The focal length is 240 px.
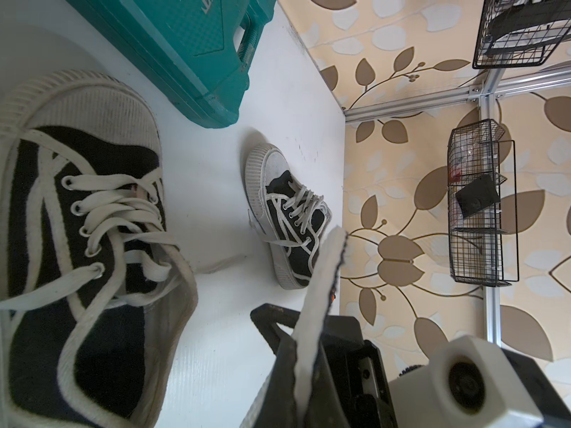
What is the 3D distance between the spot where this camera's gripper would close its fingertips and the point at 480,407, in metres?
0.100

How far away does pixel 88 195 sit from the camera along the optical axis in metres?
0.157

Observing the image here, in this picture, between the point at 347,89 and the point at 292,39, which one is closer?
the point at 292,39

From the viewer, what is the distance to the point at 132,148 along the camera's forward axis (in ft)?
0.609

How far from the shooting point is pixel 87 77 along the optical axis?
16.5 centimetres

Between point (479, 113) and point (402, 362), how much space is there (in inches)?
28.82

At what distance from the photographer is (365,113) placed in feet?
2.612

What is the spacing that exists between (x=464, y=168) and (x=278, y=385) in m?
0.710

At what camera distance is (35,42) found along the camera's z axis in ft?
0.560

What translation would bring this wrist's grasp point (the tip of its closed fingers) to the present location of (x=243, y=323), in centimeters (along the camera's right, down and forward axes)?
(-6.6, 10.0, 25.8)

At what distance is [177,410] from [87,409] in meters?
0.158

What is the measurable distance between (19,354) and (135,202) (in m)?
0.089

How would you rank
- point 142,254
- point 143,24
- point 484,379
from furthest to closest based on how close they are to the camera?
point 143,24 → point 142,254 → point 484,379

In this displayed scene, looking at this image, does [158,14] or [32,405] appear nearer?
[32,405]

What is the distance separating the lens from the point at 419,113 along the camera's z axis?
2.462 feet

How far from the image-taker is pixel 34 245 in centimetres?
13.6

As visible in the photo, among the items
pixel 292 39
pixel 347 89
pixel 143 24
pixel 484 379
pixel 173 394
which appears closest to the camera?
pixel 484 379

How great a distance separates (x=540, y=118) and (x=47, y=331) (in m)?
0.960

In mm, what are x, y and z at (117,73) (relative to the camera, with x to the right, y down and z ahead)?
(-141, -112, 212)

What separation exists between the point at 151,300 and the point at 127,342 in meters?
0.059

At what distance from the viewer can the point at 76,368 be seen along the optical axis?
0.135 meters

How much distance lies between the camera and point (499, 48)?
32.5 cm

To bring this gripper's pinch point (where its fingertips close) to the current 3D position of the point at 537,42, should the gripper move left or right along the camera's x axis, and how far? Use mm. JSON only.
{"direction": "right", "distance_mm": 337}

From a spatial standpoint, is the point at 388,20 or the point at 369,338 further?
the point at 369,338

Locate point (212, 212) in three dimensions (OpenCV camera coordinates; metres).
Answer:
(-0.089, -0.002, 0.303)

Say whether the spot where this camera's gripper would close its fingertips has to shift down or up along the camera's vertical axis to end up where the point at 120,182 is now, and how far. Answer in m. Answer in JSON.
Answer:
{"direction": "up", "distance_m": 0.070}

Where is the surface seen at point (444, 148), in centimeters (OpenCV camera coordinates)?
(49.0, -18.8, 70.3)
